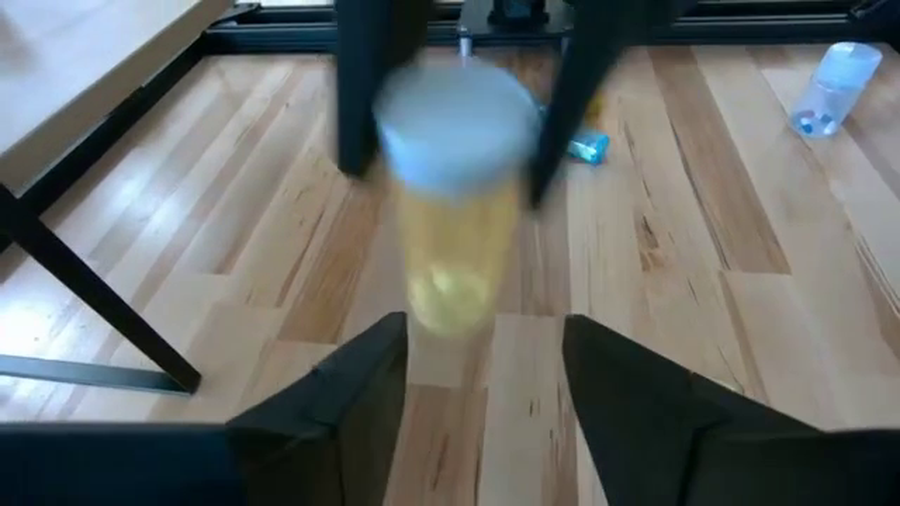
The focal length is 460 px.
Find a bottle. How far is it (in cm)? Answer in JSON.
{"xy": [851, 61], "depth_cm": 31.6}
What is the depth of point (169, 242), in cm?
32.6
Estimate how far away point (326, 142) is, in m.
0.397
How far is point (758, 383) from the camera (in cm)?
22.9
